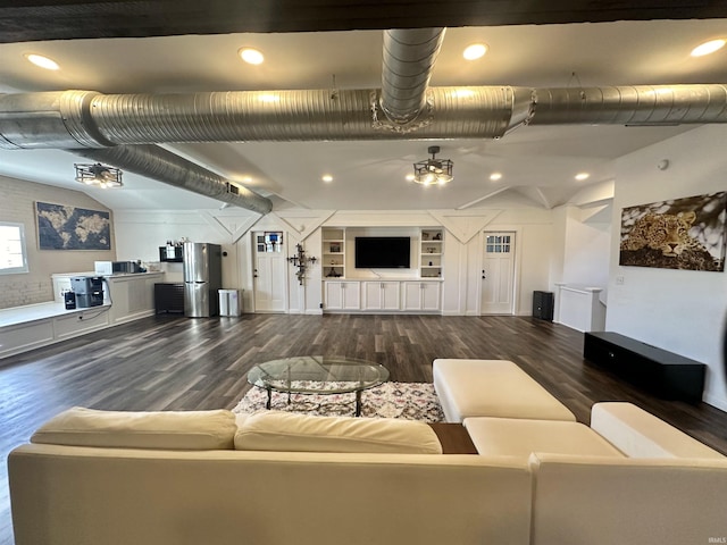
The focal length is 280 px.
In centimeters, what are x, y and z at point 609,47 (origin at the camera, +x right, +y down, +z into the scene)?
(151, -139, 175)

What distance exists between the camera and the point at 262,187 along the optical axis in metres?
5.29

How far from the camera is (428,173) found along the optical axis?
11.0ft

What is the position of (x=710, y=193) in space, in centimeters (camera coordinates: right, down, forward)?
(331, -75, 271)

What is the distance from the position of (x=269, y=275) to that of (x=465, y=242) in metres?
4.62

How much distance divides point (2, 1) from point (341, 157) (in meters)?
3.11

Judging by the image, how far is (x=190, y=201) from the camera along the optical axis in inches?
249

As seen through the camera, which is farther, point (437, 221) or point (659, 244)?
point (437, 221)

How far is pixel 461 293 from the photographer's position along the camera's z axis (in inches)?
258

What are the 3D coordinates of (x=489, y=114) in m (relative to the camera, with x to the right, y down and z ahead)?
(0.90, -1.14, 2.04)

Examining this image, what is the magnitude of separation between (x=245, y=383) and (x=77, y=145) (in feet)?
8.47

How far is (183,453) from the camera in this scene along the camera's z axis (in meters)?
1.00

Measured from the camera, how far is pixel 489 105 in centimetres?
200

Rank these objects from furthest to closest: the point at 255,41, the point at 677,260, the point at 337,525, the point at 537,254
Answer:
the point at 537,254
the point at 677,260
the point at 255,41
the point at 337,525

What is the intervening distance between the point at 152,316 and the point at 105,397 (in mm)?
4112

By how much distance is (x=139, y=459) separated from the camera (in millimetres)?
974

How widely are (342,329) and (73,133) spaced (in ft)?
13.9

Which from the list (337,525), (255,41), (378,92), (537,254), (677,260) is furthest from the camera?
(537,254)

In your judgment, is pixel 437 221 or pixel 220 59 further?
pixel 437 221

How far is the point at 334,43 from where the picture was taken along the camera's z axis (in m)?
1.71

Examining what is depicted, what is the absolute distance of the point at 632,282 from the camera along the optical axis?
3.51 meters

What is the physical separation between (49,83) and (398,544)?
361 cm

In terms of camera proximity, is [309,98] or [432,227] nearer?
[309,98]
